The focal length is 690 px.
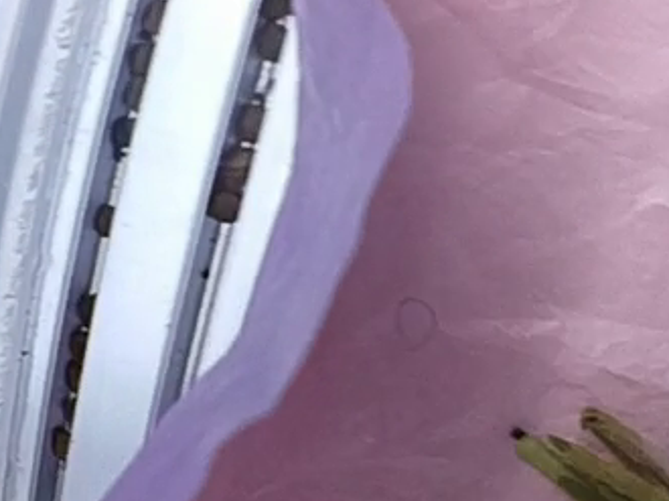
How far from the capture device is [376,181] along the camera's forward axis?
140 millimetres

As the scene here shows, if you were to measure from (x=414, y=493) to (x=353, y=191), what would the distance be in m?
0.07

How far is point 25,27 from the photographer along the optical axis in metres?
0.15

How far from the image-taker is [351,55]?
0.14 meters

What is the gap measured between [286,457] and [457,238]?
0.06 m

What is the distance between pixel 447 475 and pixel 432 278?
0.04 metres

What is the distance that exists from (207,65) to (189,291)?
0.05m

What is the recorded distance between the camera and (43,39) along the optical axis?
0.15 meters

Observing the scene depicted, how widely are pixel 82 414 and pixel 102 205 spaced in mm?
52

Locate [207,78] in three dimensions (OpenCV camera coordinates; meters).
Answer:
(-0.027, -0.037, 0.143)

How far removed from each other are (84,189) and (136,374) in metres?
0.04

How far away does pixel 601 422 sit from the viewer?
13.5 centimetres

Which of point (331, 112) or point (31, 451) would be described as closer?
point (331, 112)

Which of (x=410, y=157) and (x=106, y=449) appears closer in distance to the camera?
(x=410, y=157)

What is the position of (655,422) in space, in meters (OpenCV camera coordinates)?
(0.069, 0.037, 0.133)

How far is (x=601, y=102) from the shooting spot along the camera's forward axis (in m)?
0.13

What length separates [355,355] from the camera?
144 millimetres

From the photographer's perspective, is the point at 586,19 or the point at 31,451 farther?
the point at 31,451

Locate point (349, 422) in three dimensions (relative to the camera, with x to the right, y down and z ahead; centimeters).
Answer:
(0.3, 3.7, 14.6)

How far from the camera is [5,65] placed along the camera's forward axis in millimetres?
150

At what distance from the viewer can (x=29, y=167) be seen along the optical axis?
0.15m
